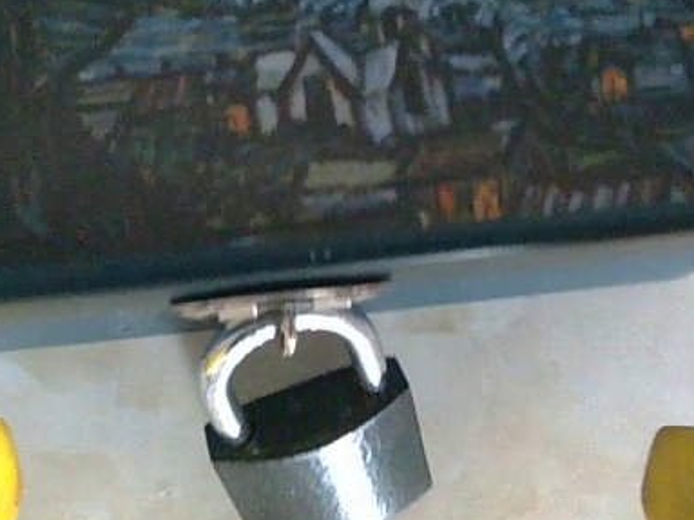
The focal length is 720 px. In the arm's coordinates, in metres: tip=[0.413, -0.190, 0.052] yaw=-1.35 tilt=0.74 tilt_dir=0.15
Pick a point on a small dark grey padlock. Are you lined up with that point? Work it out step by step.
Small dark grey padlock: at (319, 461)
Where the gripper would land if lowered vertically: (326, 455)
Gap right in the picture: about 0.000 m
Gap up in the picture: about -0.001 m
Picture right, in the arm's axes = (cos(yaw), sin(yaw)) = (cos(-1.35), sin(-1.35)) = (0.219, -0.976)
Picture up, in the arm's axes = (-sin(yaw), cos(yaw)) = (0.976, 0.219)
Move = gap right * picture right + gap up * picture up = 0.000 * (0.219, -0.976) + (-0.001) * (0.976, 0.219) = (-0.001, 0.000) m
Goal = tip + move = (0.413, -0.190) + (-0.001, 0.000) = (0.412, -0.190) m
Length of the move = sqrt((-0.001)^2 + 0.000^2) = 0.001 m
Lined up (within 0.02 m)? 0.001 < 0.02, so yes
